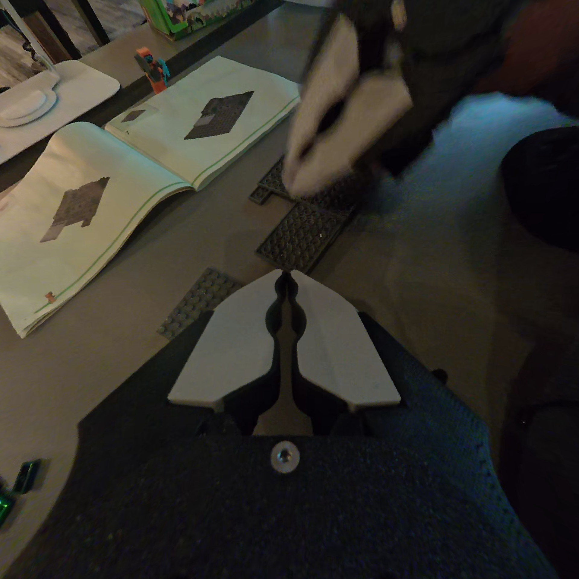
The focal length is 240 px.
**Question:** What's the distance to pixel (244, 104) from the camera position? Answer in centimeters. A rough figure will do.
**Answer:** 30 centimetres.

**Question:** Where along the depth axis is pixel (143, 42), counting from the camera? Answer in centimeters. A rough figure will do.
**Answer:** 40 centimetres.

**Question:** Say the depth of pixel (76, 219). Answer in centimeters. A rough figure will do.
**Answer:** 24 centimetres.

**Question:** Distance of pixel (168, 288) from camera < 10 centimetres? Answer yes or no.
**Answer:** No.

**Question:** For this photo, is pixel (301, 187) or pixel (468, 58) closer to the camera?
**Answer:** Pixel (468, 58).

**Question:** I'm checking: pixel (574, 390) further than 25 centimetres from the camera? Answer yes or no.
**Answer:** No.

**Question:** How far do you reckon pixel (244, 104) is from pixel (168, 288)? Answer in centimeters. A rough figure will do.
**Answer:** 25 centimetres.

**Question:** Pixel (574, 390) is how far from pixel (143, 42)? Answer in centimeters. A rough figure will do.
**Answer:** 66 centimetres.

